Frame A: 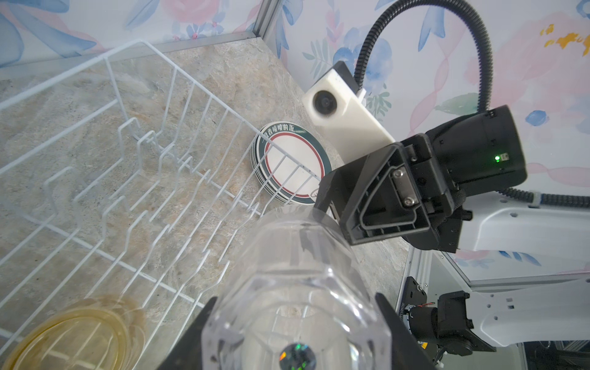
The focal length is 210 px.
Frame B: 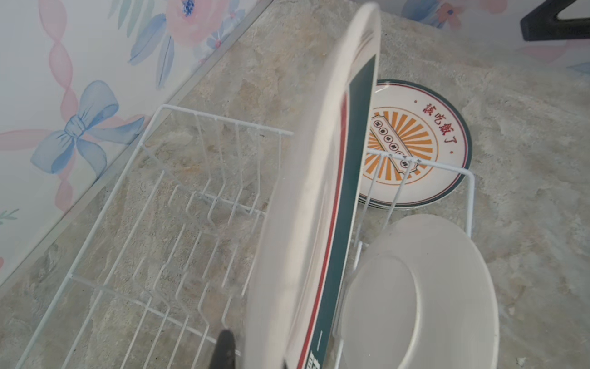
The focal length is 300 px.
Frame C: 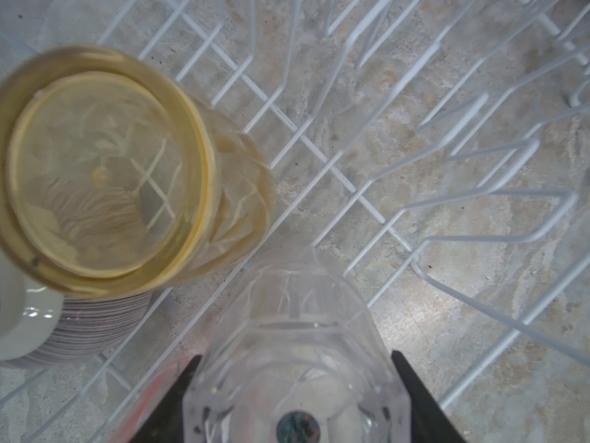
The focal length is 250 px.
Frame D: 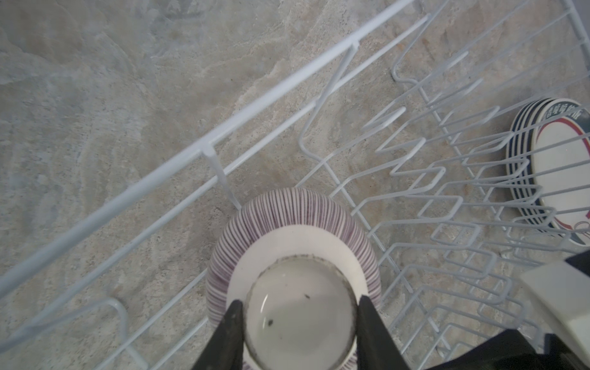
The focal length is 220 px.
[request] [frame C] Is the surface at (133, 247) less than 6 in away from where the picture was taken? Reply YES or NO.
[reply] YES
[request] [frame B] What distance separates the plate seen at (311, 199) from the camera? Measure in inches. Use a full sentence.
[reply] In camera coordinates, the plate seen at (311, 199) has a depth of 3.2 in.
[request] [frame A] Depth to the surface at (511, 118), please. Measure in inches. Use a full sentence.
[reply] The distance between the camera and the surface at (511, 118) comes out to 6.1 in.
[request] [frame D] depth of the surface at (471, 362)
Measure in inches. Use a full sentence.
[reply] The camera is separated from the surface at (471, 362) by 5.8 in.
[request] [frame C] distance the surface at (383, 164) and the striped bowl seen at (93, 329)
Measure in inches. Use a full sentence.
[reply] The distance from the surface at (383, 164) to the striped bowl seen at (93, 329) is 7.9 in.
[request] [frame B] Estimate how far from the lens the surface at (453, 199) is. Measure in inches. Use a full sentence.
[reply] The camera is separated from the surface at (453, 199) by 16.3 in.
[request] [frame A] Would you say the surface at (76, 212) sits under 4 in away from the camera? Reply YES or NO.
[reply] NO
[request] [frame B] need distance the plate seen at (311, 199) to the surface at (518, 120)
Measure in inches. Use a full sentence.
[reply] A straight line from the plate seen at (311, 199) to the surface at (518, 120) would be 18.9 in long.
